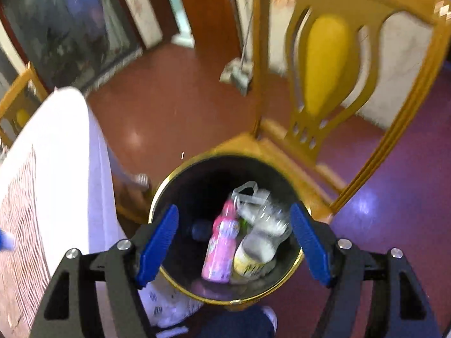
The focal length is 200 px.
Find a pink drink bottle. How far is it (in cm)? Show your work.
Pixel: (221, 246)
Opposite edges: (210, 237), (237, 243)
Size in the image = √((237 − 210)² + (243 − 237)²) = 28 px
True size ≈ 5.2 cm
Depth = focal length × true size / size in the image = 200 × 5.2 / 28 = 37.1 cm
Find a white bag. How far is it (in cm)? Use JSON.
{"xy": [168, 307], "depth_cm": 25.5}
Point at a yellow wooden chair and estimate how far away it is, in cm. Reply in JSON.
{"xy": [328, 70], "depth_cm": 32.7}
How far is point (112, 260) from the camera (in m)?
0.058
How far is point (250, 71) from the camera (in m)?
1.463
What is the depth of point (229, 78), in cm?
151.4
